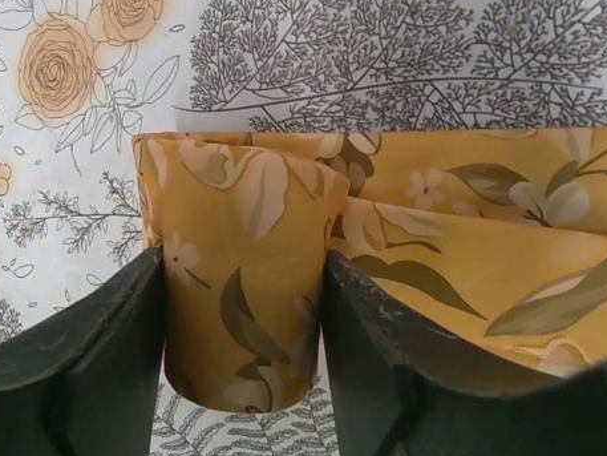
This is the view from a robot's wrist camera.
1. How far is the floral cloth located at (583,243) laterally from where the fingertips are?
Right by 84 mm.
